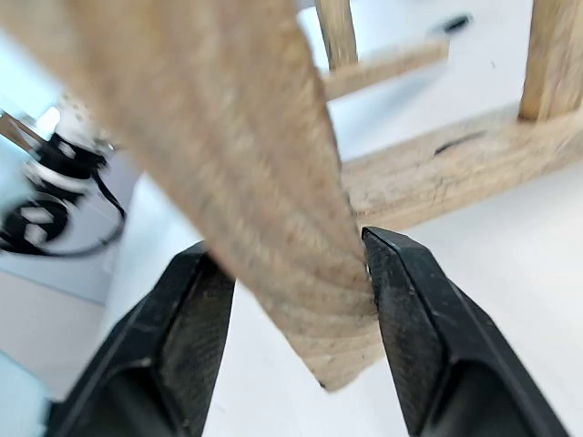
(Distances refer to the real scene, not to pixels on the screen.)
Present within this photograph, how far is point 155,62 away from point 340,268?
6.4cm

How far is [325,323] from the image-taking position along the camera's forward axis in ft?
0.265

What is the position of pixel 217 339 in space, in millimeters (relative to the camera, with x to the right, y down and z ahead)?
(-21, 29, 71)

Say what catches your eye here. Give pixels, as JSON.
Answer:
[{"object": "seat board", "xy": [237, 155]}]

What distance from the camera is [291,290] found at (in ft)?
0.240

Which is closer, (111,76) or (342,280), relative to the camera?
(111,76)

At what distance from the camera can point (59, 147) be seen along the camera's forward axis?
0.955 ft

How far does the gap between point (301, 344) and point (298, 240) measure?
36 mm

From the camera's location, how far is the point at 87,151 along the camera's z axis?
301 mm

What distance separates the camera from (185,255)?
0.227ft

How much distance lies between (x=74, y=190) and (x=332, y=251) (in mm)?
357

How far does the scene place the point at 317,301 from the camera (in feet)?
0.251

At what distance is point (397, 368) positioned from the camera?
69mm

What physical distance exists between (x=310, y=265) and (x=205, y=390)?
0.040 metres

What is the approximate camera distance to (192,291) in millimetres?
61

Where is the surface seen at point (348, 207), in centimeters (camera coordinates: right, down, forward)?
(1.4, -0.6, 7.9)
